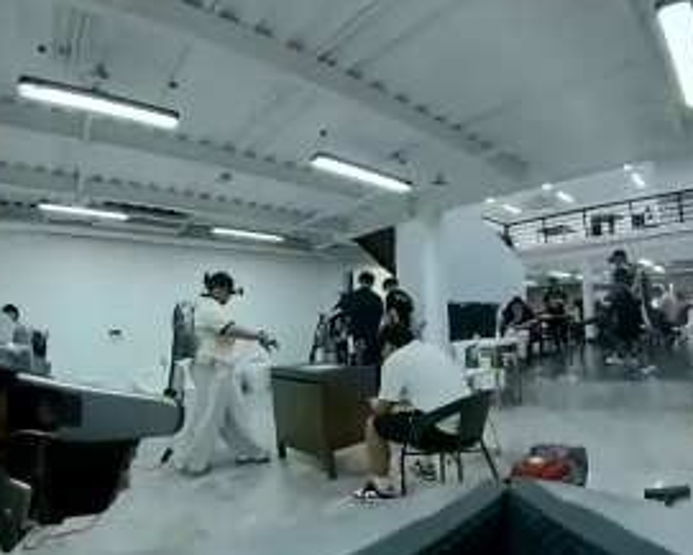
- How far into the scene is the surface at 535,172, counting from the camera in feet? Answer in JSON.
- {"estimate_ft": 13.3}
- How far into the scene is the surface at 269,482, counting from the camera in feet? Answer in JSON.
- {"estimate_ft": 8.7}
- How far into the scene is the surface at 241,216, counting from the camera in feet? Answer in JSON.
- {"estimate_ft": 19.6}
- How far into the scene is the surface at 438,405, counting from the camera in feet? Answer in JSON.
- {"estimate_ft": 6.4}
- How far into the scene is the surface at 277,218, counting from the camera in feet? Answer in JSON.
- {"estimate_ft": 20.3}
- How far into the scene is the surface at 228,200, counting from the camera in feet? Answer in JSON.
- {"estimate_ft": 19.2}
